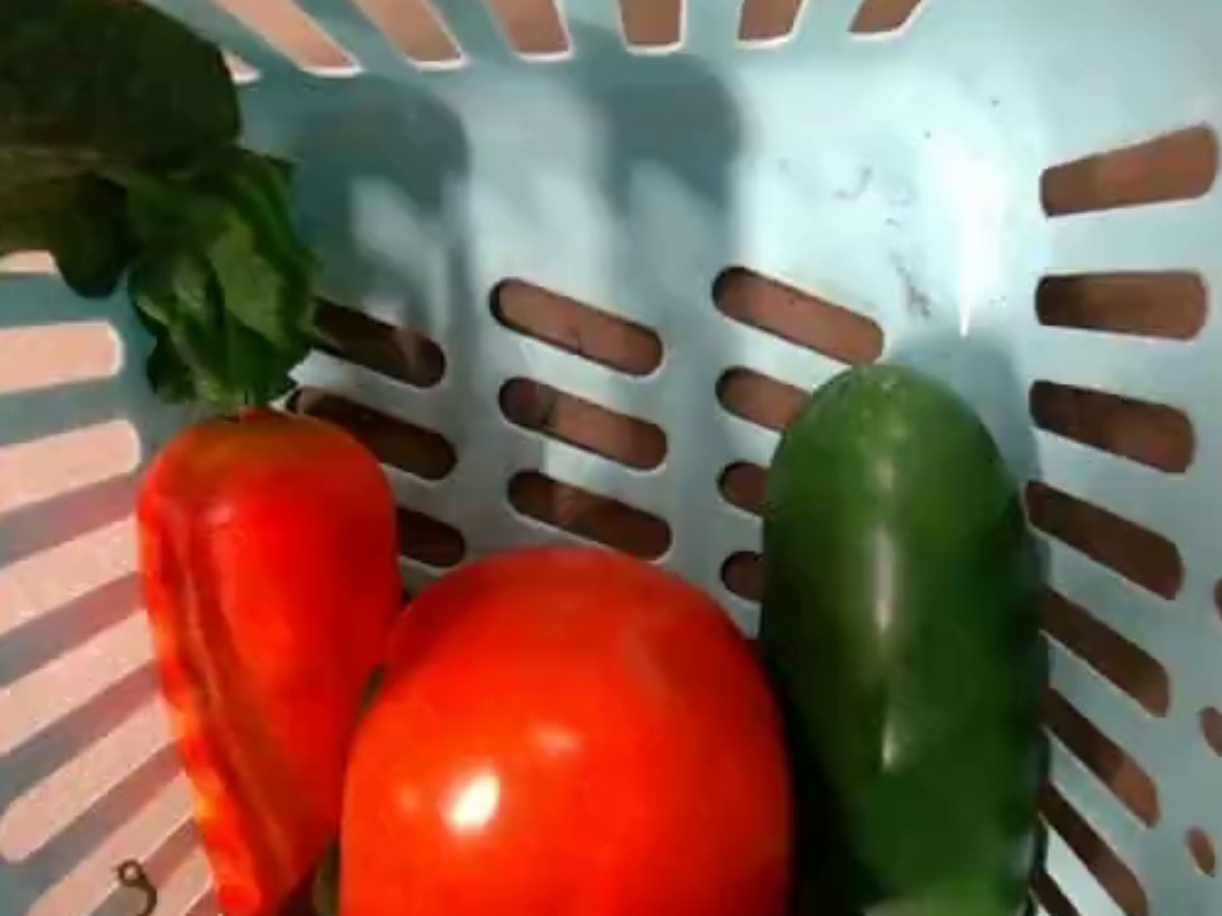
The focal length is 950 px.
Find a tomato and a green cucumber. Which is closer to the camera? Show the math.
Tomato: at (564, 900), depth ≈ 11.5 cm
Green cucumber: at (899, 569), depth ≈ 15.2 cm
Comparison: 11.5 < 15.2
Closer to the camera: tomato
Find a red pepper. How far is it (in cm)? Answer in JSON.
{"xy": [263, 510], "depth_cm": 14.6}
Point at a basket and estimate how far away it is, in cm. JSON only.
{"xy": [628, 184], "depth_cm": 16.9}
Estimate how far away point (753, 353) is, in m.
0.18
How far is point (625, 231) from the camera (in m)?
0.17
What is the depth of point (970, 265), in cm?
16.8
